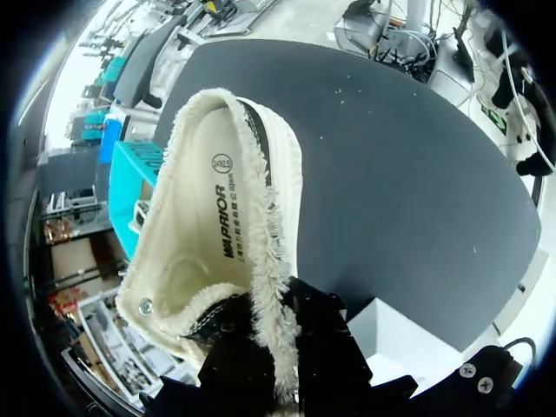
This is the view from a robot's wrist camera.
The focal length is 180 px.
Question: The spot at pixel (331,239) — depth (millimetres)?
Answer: It's 308 millimetres away.

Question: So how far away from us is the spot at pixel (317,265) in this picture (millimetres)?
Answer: Close to 324 millimetres.

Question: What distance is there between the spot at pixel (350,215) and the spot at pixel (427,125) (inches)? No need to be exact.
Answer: Estimated: 8 inches.

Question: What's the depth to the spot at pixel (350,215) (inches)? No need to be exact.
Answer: About 11 inches.

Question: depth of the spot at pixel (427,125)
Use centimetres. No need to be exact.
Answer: 21 centimetres, roughly.

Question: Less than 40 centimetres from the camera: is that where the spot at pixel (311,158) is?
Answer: yes

